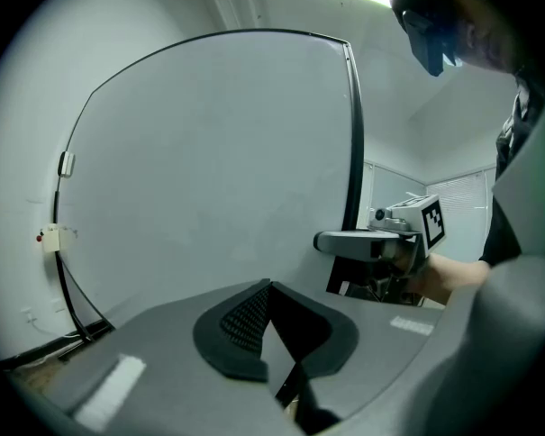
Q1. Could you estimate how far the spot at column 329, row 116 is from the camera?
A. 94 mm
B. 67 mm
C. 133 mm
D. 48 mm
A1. C

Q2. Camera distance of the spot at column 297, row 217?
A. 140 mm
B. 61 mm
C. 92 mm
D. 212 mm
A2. A

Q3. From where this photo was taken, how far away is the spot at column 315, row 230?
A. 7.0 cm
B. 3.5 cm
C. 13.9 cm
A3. C

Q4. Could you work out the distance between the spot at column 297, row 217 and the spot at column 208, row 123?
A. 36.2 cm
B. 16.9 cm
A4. B

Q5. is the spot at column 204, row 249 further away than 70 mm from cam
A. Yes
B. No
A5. A

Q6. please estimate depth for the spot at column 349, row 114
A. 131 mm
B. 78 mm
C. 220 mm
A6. A

